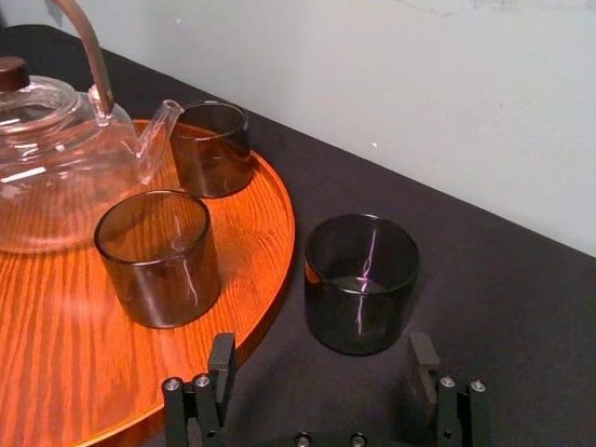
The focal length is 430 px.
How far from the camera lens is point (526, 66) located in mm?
297

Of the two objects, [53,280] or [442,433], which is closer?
[442,433]

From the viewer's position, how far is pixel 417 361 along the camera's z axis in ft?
0.533

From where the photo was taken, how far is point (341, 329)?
0.793ft

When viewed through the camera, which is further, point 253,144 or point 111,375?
point 253,144

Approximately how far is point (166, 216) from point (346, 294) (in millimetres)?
133

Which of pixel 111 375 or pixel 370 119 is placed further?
pixel 370 119

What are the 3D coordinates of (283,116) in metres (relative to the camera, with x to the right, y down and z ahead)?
(-0.017, -0.124, 0.489)

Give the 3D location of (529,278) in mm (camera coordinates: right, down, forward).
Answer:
(169, 40, 306)

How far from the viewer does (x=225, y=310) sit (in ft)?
0.913

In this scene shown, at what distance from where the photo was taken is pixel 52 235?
0.984 feet

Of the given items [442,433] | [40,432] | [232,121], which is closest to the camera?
[442,433]

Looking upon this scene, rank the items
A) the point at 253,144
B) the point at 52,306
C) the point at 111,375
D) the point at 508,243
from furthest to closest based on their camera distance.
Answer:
the point at 253,144, the point at 508,243, the point at 52,306, the point at 111,375

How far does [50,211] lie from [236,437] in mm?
196

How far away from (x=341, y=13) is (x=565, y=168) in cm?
22.6

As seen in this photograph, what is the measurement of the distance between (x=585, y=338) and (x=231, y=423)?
225 mm

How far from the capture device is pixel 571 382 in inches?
9.55

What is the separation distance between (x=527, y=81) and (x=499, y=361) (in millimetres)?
197

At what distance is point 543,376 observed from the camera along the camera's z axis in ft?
0.806

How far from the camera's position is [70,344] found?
25.8 cm

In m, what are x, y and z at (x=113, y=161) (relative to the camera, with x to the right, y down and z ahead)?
(-0.134, -0.045, 0.312)

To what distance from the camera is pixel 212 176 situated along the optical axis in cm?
35.6

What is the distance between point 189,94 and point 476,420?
52.1cm
